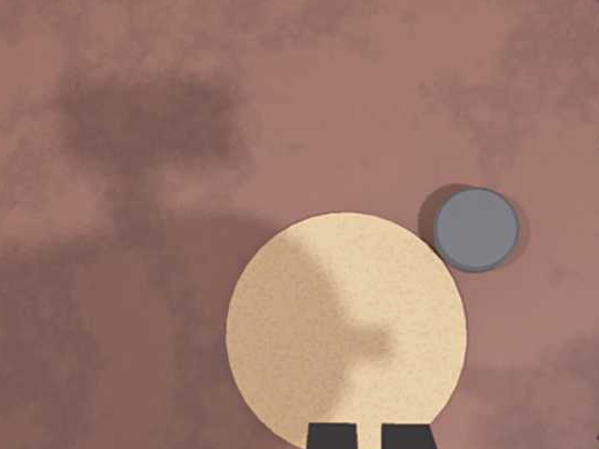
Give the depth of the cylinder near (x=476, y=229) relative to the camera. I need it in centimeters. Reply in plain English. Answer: Depth: 23.8 centimetres.
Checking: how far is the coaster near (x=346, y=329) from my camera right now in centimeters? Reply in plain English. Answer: About 25.9 centimetres from the camera.
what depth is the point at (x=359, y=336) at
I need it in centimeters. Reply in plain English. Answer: Maybe 25.7 centimetres.
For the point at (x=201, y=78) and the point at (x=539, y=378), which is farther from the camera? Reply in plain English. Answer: That's the point at (x=201, y=78).
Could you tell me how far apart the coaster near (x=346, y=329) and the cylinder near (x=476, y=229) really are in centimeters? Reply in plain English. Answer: I get 6.4 centimetres.
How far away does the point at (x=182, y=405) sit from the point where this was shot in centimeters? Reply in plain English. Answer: 27.2 centimetres, roughly.
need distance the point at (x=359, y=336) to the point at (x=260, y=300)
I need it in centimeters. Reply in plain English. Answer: I get 4.3 centimetres.
